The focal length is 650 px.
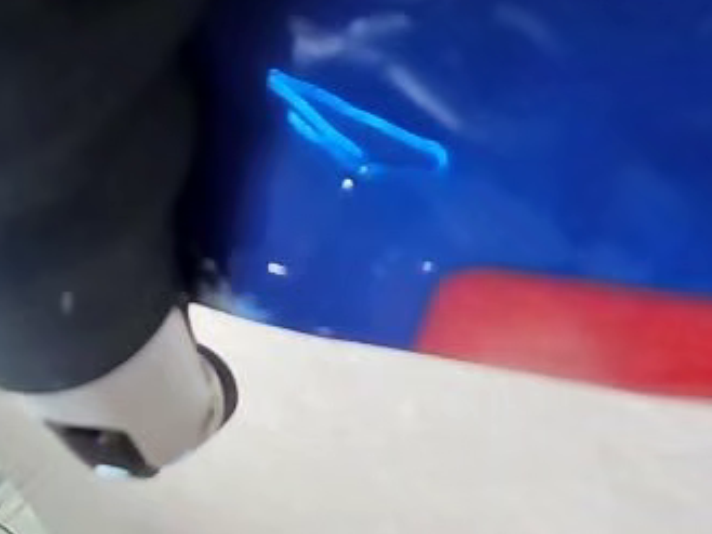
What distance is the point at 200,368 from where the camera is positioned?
0.096m

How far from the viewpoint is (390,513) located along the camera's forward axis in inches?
31.82

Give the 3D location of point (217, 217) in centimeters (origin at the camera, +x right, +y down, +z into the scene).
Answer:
(-1.7, -0.6, 8.0)

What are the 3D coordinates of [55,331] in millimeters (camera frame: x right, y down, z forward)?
(-33, 7, 68)

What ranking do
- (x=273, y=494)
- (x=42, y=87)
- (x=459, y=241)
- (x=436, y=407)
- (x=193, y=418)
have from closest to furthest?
(x=42, y=87) → (x=459, y=241) → (x=193, y=418) → (x=436, y=407) → (x=273, y=494)

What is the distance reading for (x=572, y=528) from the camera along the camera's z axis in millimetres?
678

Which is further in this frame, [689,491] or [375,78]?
[689,491]

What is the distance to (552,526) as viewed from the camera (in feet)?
2.262

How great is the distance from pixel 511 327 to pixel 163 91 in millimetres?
44

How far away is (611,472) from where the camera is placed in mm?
616

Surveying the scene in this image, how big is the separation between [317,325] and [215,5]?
0.039 meters

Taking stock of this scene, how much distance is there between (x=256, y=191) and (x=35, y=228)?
27 millimetres

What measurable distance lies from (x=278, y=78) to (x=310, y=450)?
31.10 inches

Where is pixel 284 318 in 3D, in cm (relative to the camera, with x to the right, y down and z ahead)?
(-0.9, 0.7, 8.3)

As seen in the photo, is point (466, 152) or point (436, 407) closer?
point (466, 152)

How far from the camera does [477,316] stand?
7.3 centimetres

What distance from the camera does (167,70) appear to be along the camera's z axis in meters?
0.062

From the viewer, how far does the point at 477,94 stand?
6.3cm

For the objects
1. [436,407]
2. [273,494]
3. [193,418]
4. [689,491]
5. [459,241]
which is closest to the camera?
[459,241]

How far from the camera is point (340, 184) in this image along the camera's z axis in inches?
2.86

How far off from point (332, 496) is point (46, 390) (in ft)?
2.694

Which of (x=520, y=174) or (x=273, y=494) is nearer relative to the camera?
(x=520, y=174)
